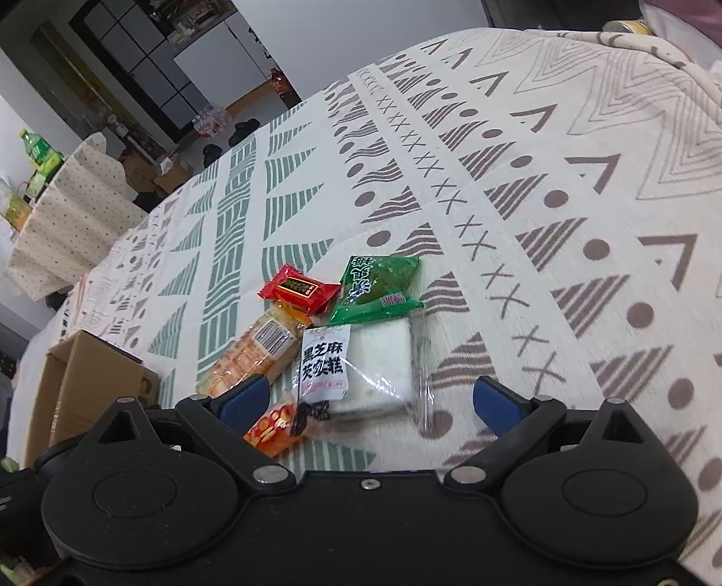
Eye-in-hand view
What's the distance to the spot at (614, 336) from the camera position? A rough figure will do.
Estimated at 13 centimeters.
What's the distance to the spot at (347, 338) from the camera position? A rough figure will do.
Estimated at 17 centimeters.
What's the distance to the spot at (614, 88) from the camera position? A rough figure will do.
Estimated at 18 centimeters.
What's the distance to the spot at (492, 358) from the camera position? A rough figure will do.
Estimated at 16 centimeters.
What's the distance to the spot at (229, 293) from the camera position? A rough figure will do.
Estimated at 30 centimeters.
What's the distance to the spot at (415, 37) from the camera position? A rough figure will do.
Estimated at 111 centimeters.
